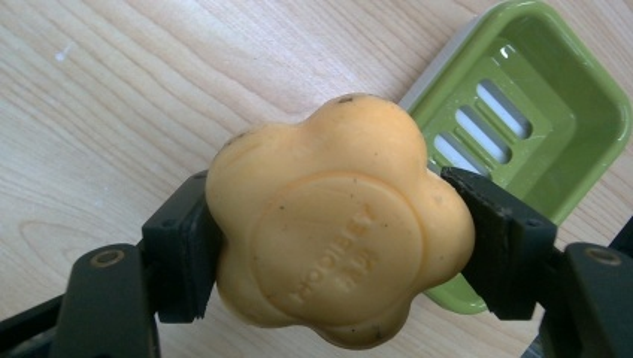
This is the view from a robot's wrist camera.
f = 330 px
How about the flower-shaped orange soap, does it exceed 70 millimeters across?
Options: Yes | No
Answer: No
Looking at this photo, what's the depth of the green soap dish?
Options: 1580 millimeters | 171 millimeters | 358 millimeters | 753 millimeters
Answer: 171 millimeters
